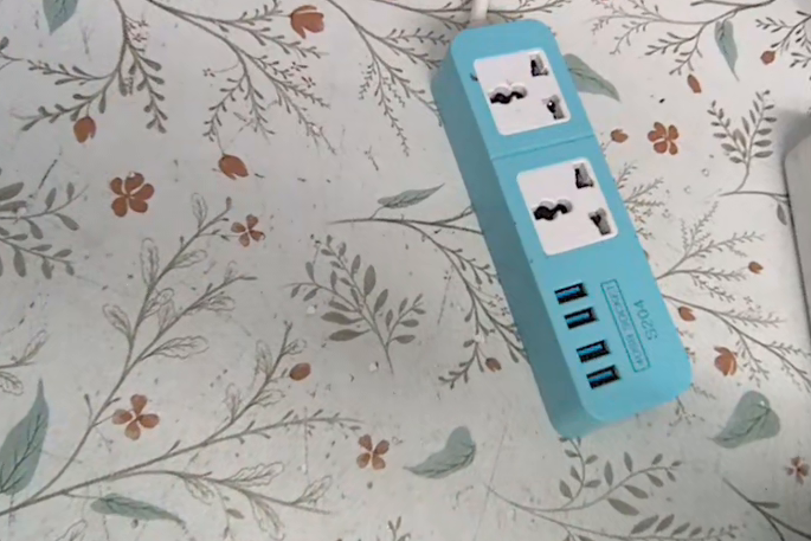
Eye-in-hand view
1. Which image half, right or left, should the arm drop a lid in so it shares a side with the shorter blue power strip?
right
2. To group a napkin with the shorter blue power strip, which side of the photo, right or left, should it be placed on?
right
